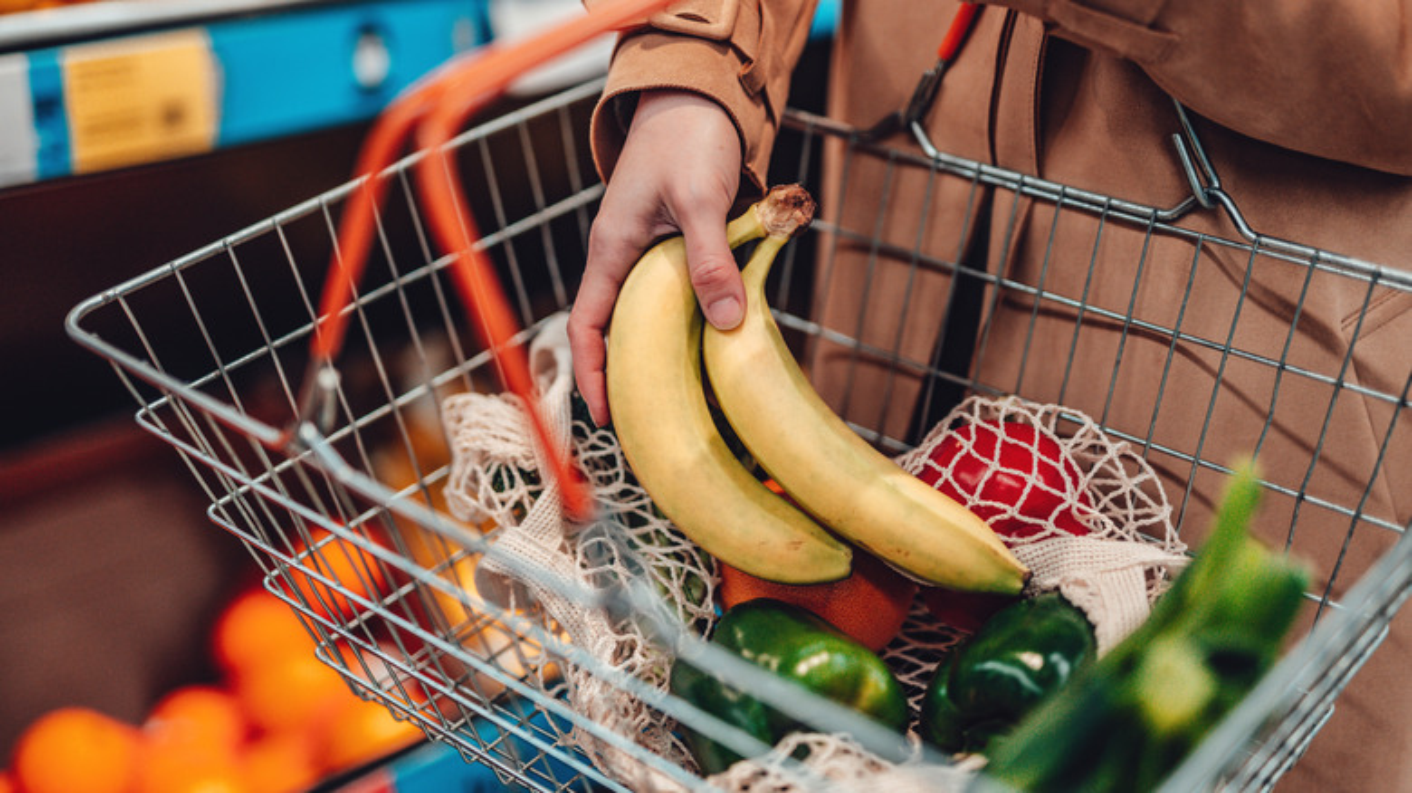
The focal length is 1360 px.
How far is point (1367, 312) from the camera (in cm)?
59.4
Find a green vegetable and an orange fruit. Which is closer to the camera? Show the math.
Green vegetable: at (793, 663), depth ≈ 51.0 cm
Orange fruit: at (837, 600), depth ≈ 57.1 cm
Comparison: 51.0 < 57.1
Closer: green vegetable
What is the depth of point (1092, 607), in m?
0.519
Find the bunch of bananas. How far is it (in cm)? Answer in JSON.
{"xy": [770, 435], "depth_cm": 56.6}
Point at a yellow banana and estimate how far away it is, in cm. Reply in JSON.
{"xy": [840, 451], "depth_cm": 56.2}
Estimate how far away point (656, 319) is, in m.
0.575
